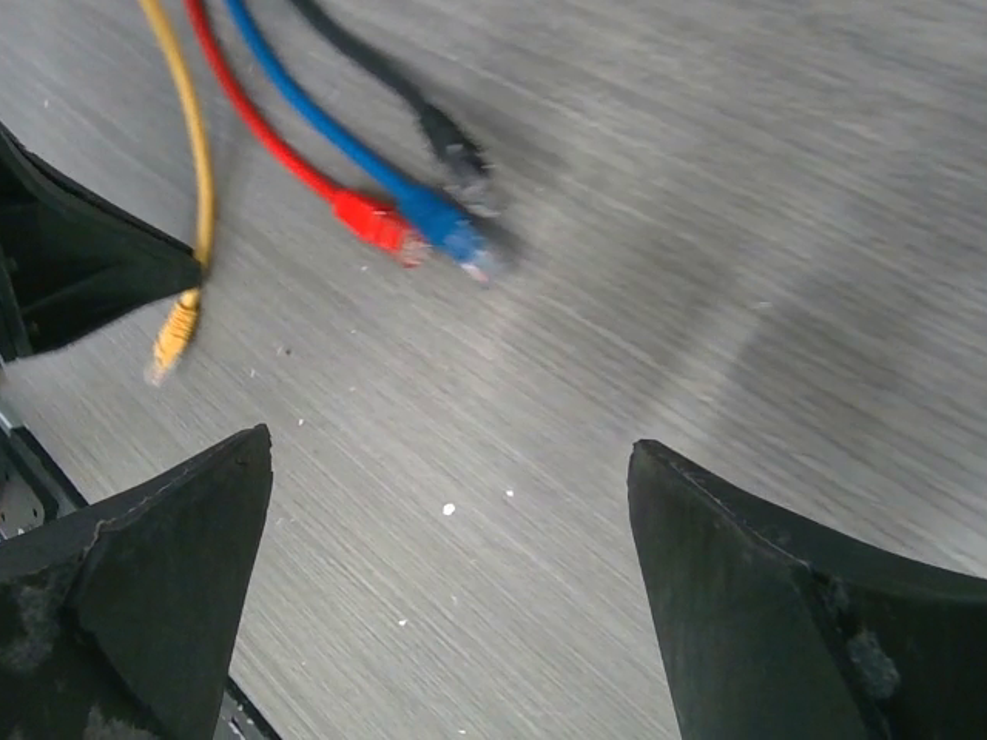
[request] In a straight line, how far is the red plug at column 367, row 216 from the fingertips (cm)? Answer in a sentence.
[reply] The red plug at column 367, row 216 sits 12.1 centimetres from the gripper's fingertips.
